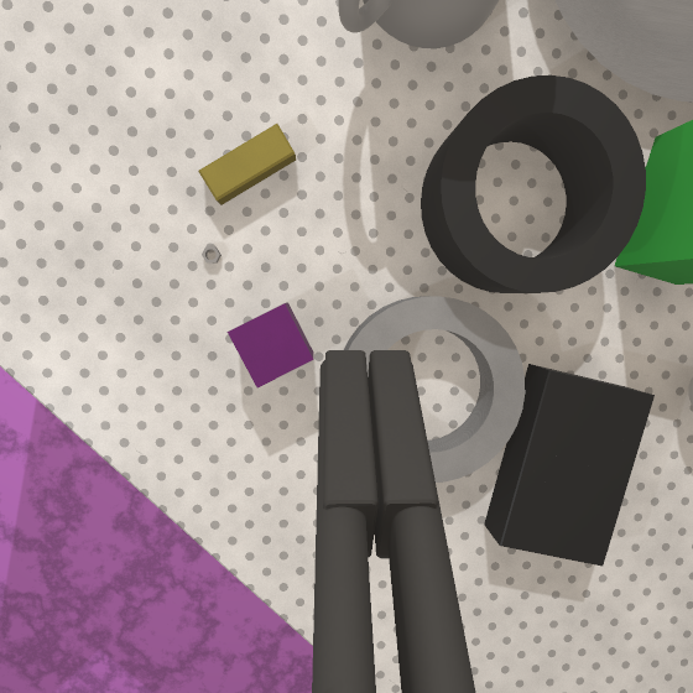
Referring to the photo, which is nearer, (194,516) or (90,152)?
(90,152)

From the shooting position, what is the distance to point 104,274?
0.945ft

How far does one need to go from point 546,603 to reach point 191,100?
40.5cm

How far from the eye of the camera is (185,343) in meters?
0.296

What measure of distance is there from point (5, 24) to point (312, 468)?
12.55 inches

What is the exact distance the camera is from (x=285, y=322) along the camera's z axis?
0.862ft

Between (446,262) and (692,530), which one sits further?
(692,530)

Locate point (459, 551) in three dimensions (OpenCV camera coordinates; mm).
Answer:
(78, 141, 323)

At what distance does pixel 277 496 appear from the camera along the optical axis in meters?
0.310

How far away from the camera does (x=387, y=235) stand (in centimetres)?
29.7

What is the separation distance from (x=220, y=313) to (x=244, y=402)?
2.31 inches

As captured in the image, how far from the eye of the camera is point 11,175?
0.913ft

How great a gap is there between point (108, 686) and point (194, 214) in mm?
1188

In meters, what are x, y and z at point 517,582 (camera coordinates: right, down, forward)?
(0.120, 0.164, 0.328)

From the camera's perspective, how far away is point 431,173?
27.5 centimetres

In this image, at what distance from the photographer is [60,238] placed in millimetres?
284
